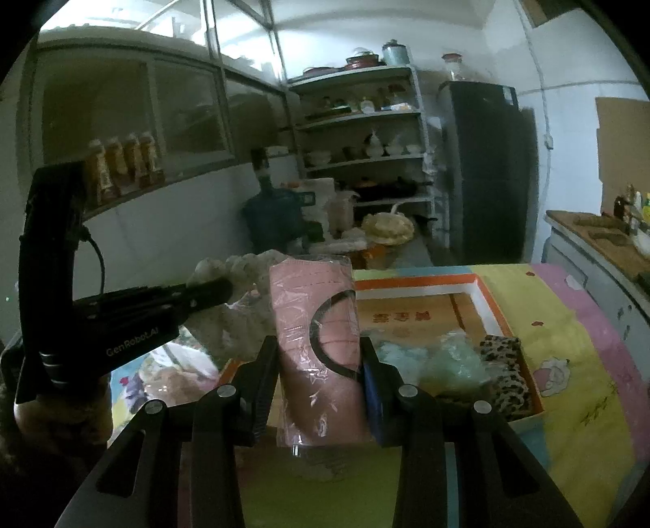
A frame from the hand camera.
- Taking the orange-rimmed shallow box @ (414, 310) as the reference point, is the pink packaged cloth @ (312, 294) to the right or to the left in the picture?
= left
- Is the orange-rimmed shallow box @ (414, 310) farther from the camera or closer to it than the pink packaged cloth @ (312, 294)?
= farther
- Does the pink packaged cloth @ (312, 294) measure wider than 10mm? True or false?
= True.
